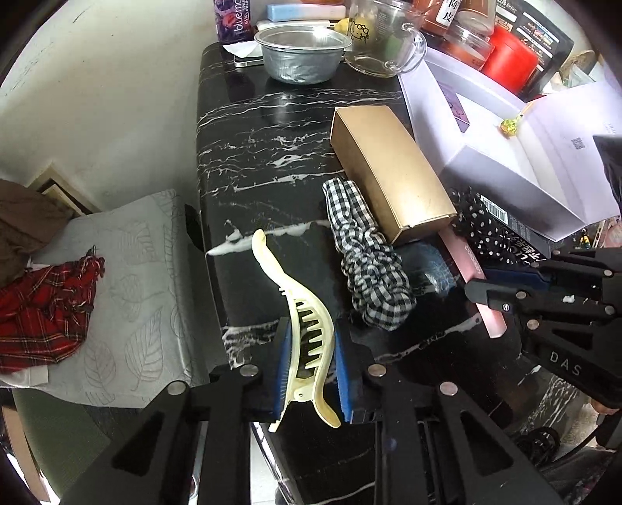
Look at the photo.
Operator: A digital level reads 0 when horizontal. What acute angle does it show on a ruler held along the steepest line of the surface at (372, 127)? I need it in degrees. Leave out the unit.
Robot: 2
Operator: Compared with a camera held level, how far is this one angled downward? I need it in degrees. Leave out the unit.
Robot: 70
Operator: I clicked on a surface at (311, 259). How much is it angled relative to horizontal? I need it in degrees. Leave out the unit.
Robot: 0
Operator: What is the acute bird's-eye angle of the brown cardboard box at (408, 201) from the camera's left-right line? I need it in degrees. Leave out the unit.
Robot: 72
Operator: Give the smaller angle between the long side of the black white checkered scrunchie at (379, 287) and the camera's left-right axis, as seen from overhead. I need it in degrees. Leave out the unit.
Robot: 75
